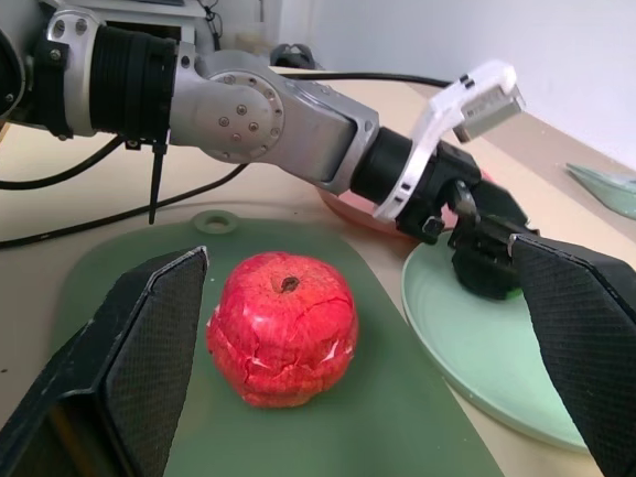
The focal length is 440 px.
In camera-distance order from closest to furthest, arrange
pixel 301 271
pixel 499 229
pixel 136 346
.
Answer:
1. pixel 136 346
2. pixel 301 271
3. pixel 499 229

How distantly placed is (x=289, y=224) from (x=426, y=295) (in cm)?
12.6

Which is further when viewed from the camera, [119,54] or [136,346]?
[119,54]

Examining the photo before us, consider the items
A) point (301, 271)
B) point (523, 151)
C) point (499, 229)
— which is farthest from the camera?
point (523, 151)

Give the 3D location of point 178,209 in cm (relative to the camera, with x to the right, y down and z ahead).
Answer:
(-11.5, -2.4, 35.8)

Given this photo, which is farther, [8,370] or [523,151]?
[523,151]

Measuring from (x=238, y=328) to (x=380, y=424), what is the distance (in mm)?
95

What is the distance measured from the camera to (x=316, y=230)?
1.190ft

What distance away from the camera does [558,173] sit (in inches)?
22.22

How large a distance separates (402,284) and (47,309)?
0.726 feet

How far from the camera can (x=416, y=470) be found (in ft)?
0.686

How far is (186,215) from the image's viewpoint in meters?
0.354

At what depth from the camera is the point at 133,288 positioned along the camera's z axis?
2.80 inches

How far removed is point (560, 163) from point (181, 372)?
2.112 ft

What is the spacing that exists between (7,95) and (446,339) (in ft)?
0.898

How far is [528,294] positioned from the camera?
0.303 feet

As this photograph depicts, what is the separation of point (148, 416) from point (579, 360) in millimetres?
72

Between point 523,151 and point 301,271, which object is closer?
point 301,271

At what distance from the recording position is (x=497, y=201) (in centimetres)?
28.6

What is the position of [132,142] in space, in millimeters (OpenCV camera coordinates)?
(-106, -55, 248)

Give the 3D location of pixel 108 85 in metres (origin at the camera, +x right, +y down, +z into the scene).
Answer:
(-0.107, -0.078, 0.218)

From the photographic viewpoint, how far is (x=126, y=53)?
0.716 ft

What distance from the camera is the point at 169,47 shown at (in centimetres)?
22.8
